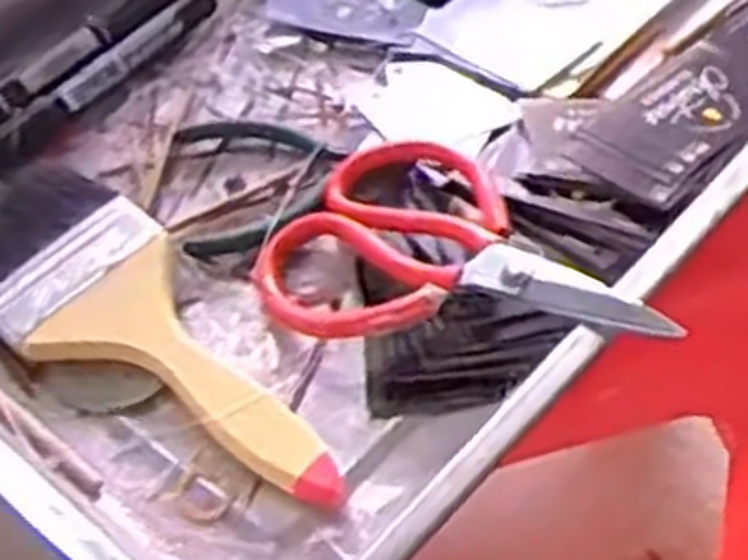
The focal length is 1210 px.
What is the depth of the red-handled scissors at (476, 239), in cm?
45.4
